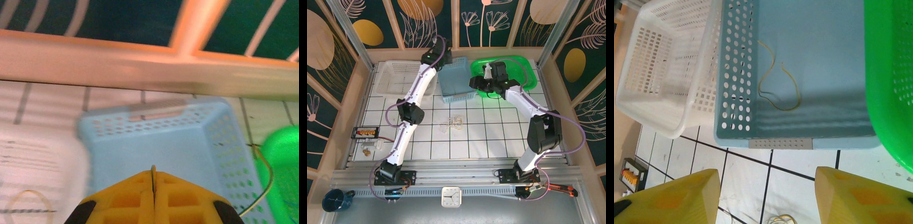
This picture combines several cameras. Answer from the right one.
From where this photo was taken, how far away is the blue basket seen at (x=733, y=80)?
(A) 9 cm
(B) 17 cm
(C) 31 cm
(C)
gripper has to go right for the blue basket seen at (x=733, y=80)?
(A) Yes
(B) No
(B)
